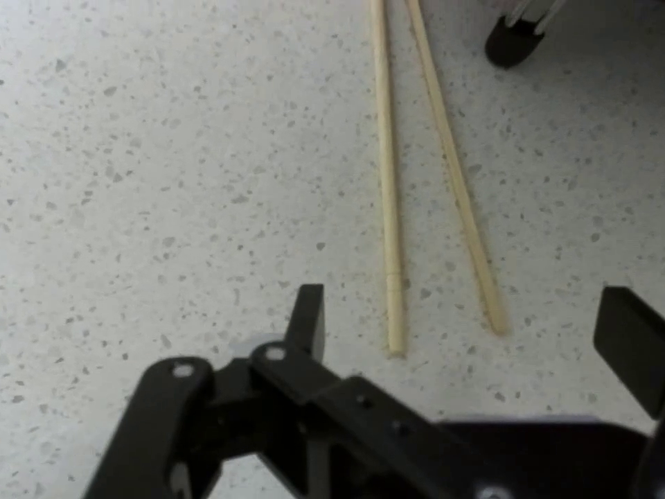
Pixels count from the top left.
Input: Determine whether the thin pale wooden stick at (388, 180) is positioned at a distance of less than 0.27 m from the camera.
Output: Yes
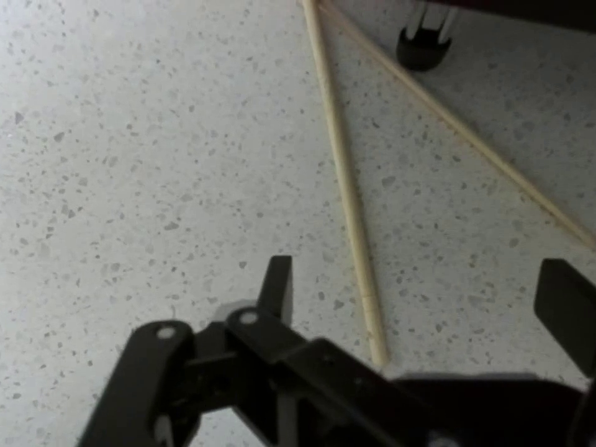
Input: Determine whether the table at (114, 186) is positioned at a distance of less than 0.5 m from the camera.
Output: Yes
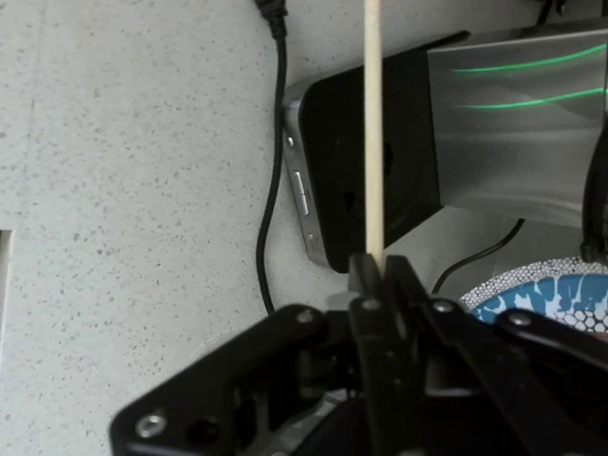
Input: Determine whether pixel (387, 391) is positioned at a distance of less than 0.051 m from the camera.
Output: No
